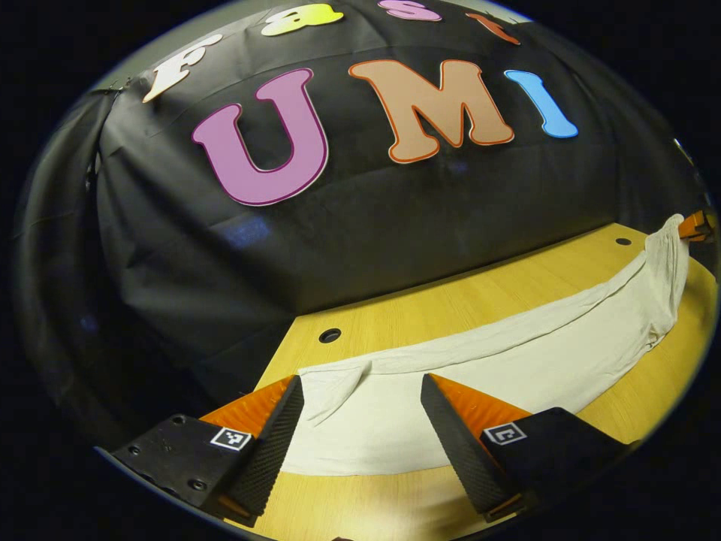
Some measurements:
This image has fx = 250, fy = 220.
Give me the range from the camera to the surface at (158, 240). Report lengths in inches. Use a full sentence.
As far as I can tell, the surface at (158, 240) is 17.9 inches from the camera.
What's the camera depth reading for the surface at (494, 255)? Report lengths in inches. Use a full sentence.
The distance from the camera to the surface at (494, 255) is 21.2 inches.
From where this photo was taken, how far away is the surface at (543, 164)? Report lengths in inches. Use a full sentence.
The surface at (543, 164) appears at a camera distance of 16.6 inches.
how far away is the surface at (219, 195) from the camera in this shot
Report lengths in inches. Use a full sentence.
From where the picture was taken, the surface at (219, 195) is about 17.4 inches away.
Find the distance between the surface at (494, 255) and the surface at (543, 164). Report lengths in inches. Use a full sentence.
The real-world distance between the surface at (494, 255) and the surface at (543, 164) is approximately 12.5 inches.
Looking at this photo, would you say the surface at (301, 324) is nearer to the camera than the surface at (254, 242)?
no
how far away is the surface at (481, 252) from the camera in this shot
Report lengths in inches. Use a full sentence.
The surface at (481, 252) sits 21.1 inches from the camera.
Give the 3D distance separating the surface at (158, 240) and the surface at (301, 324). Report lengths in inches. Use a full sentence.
Measured in 3D, the distance from the surface at (158, 240) to the surface at (301, 324) is 18.5 inches.
